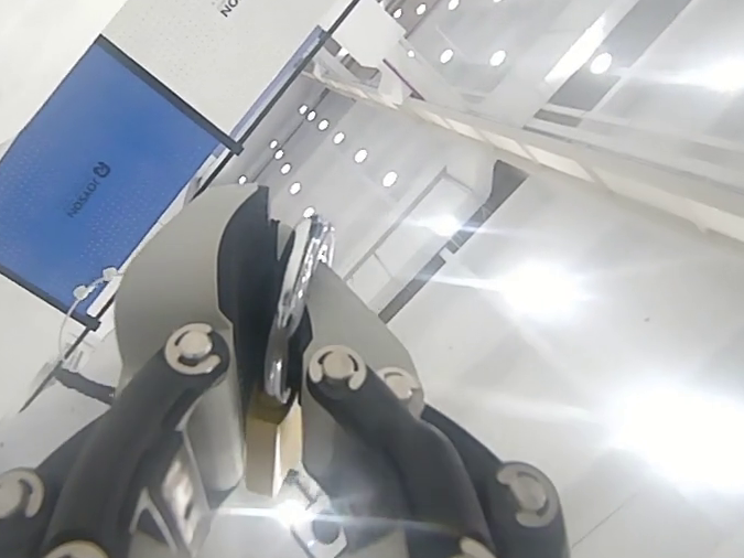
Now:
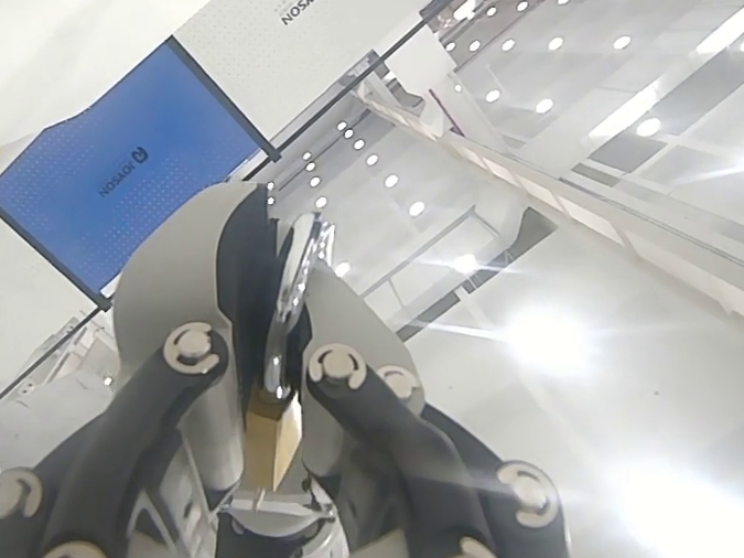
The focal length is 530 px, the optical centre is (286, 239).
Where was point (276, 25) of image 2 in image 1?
[215, 19]
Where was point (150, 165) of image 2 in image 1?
[114, 179]
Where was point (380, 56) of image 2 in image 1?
[327, 32]
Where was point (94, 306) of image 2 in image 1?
[82, 327]
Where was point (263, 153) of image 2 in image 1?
[225, 148]
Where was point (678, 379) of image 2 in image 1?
[665, 303]
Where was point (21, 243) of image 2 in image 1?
out of view
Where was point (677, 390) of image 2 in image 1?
[666, 314]
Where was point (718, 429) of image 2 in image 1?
[710, 344]
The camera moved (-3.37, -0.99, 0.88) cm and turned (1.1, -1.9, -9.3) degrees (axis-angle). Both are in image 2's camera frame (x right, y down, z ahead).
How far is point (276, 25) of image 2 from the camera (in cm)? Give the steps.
Same point in image 1: (215, 19)
Lens distortion: small
Without the rotation = (215, 19) rotated by (-1.1, 1.9, 9.3) degrees = (268, 24)
Parallax in x = 268 - 276 = -8 px, too small to triangulate
Depth by eye ≈ 281.9 cm
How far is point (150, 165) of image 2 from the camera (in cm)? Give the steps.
Same point in image 1: (114, 179)
Lens distortion: small
Without the rotation = (114, 179) rotated by (-1.1, 1.9, 9.3) degrees = (144, 165)
Parallax in x = 144 - 150 = -6 px, too small to triangulate
Depth by eye ≈ 312.5 cm
